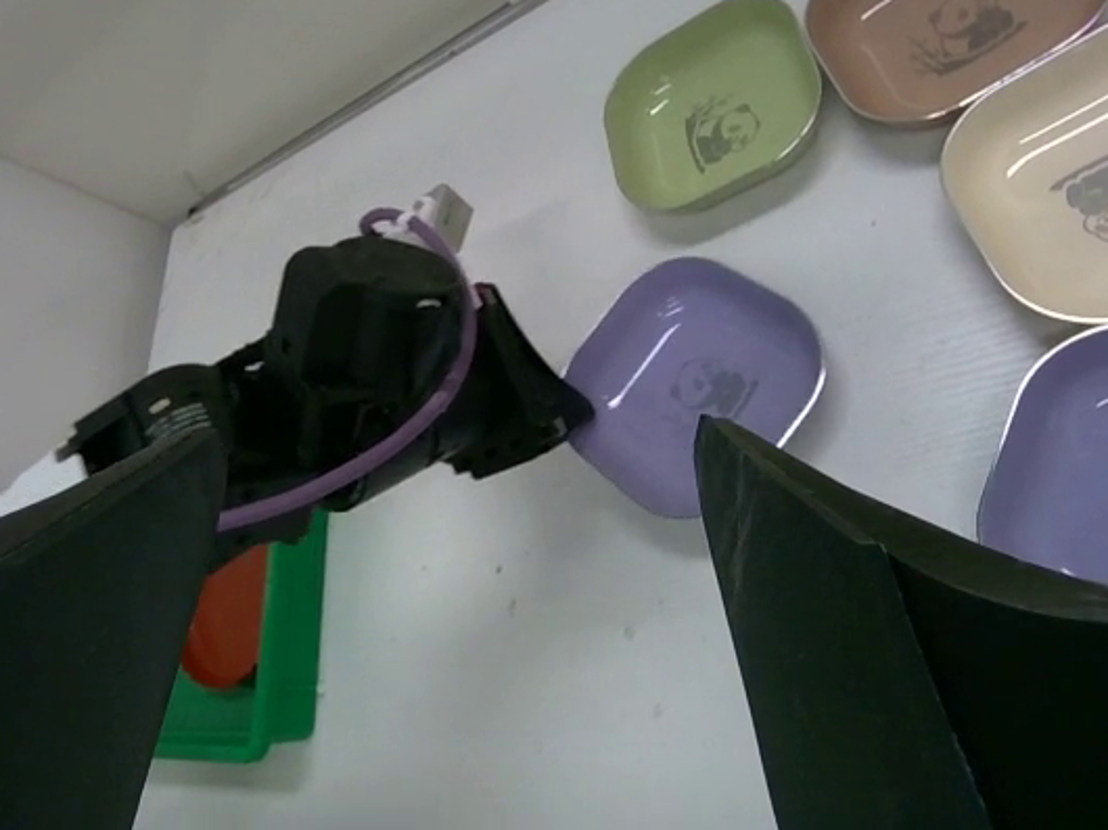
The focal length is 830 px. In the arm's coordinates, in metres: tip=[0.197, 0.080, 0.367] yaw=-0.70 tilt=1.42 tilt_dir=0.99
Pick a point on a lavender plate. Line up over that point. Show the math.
Lavender plate: at (695, 343)
Spot straight below the gripper: (945, 643)
Gap right in the image ~ -0.095 m
Gap up in the image ~ 0.186 m
Image right, in the arm's axes = (cos(yaw), sin(yaw)) = (cos(-0.70), sin(-0.70)) = (0.765, -0.644)
Image up, in the arm's axes = (-sin(yaw), cos(yaw)) = (0.644, 0.765)
Move = gap right * image right + gap up * image up = -0.095 * (0.765, -0.644) + 0.186 * (0.644, 0.765) = (0.047, 0.203) m
New position = tip + move = (0.197, 0.080) + (0.047, 0.203) = (0.244, 0.283) m
Length of the move = sqrt(0.047**2 + 0.203**2) = 0.208 m
Lined up already (within 0.02 m)? 0.208 >= 0.02, so no
